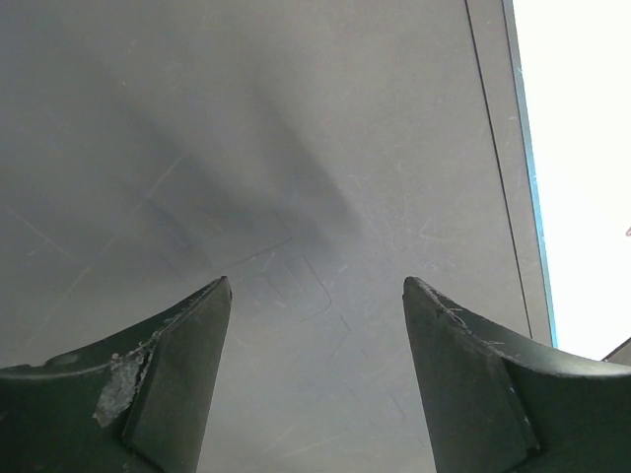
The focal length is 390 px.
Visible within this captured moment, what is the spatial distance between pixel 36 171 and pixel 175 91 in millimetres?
54

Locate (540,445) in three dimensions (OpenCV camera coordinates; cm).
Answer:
(3.6, 3.4, 6.2)

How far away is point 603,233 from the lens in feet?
0.807

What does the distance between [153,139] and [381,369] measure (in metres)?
0.177

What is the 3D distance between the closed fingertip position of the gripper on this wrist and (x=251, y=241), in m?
0.036

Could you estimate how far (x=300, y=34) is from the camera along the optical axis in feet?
0.445

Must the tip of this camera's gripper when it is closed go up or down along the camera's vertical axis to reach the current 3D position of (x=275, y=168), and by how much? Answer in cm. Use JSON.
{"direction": "up", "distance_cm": 4.6}

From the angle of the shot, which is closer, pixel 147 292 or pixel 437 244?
pixel 147 292

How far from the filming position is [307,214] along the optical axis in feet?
0.555

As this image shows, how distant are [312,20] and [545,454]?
139 mm

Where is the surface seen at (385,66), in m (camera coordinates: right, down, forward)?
(0.026, -0.068, 0.151)

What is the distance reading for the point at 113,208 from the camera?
142 millimetres

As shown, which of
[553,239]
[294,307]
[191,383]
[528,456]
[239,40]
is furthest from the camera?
[553,239]

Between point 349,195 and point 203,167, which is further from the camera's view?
point 349,195

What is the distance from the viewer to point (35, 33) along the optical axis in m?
0.113

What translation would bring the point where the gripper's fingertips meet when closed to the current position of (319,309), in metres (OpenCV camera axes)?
(0.002, 0.018, 0.047)

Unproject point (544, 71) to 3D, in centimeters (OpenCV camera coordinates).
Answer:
(10.3, -7.7, 17.4)

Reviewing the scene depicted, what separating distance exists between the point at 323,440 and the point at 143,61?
0.232m

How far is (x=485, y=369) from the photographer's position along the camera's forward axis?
7.7 centimetres

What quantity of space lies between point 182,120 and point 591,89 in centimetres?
19.3

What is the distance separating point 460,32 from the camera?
154 mm

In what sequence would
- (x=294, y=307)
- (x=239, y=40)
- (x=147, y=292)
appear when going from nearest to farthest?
(x=239, y=40) → (x=147, y=292) → (x=294, y=307)

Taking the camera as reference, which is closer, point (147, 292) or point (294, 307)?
point (147, 292)

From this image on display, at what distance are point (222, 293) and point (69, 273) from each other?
62 millimetres

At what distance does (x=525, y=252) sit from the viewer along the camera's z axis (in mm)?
224

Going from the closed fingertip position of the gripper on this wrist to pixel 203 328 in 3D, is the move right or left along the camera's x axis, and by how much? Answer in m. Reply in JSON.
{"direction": "left", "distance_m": 0.033}

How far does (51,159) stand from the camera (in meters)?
0.128
